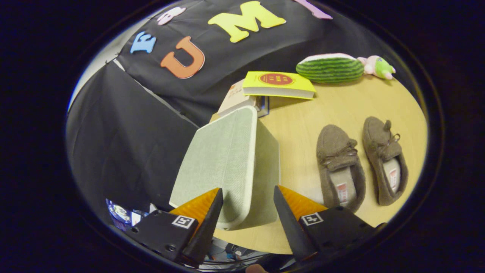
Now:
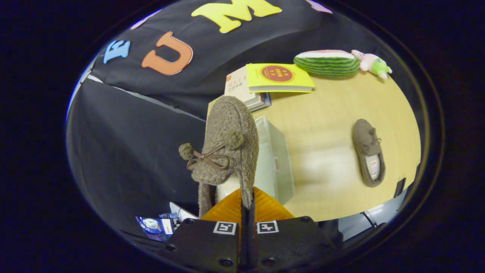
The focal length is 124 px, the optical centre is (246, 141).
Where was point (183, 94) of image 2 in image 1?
[190, 101]
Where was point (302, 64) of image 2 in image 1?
[303, 70]
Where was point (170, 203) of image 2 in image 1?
[151, 204]
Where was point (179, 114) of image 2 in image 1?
[183, 120]
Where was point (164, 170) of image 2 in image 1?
[153, 171]
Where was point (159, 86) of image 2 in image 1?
[170, 89]
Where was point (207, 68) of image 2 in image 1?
[215, 76]
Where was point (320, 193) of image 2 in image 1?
hidden
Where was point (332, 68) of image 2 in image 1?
[332, 69]
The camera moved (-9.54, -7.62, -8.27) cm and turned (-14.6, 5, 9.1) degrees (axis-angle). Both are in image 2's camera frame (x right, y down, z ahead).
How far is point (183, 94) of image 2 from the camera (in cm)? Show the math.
Same point in image 1: (190, 101)
Lens distortion: too large to triangulate
Estimated depth ≈ 80.2 cm
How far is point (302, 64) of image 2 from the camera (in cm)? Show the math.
Same point in image 1: (303, 70)
Lens distortion: too large to triangulate
Estimated depth ≈ 38.2 cm
